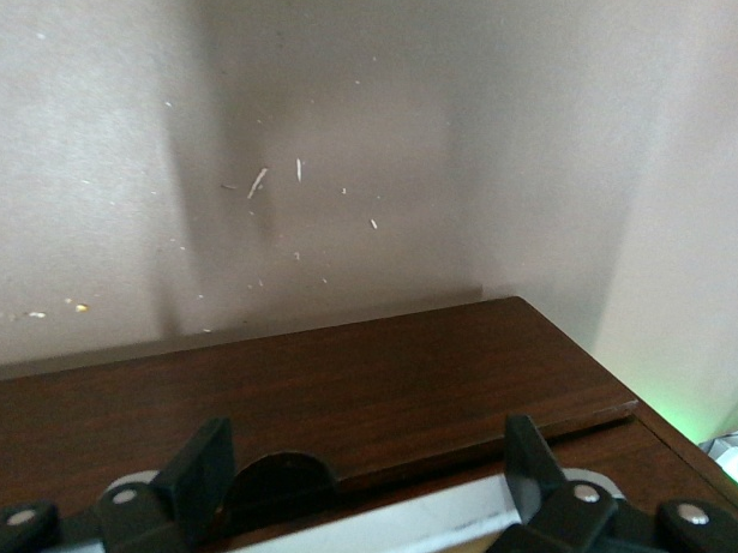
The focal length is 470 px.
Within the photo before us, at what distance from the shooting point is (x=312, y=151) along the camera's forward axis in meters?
0.226

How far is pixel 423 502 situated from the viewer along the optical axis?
0.153 metres

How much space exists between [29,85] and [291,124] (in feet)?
0.336

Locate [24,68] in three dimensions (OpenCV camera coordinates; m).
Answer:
(-0.132, -0.080, 0.180)

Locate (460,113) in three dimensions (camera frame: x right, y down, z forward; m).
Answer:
(0.047, -0.085, 0.241)

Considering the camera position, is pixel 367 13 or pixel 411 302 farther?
pixel 411 302

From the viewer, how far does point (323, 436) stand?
0.617ft

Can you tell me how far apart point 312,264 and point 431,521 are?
146 mm

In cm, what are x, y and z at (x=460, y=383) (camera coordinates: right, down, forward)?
(4.3, 5.0, 21.8)

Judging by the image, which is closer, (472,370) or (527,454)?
(527,454)

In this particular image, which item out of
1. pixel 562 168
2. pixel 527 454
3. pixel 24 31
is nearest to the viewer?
pixel 527 454

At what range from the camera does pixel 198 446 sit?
13.3cm

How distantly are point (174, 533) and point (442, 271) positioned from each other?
215 mm

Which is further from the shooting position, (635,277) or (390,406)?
(635,277)

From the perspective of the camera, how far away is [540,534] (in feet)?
0.287

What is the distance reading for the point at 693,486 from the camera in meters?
0.171

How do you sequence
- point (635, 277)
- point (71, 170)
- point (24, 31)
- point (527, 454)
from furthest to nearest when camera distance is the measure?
point (635, 277), point (71, 170), point (24, 31), point (527, 454)

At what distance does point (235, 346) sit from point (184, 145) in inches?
4.03

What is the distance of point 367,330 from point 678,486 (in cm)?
15.4

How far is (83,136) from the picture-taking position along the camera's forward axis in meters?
0.195

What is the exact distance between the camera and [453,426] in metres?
0.193

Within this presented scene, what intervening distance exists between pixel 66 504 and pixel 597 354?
0.349 metres

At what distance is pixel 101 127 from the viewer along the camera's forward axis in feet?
0.642
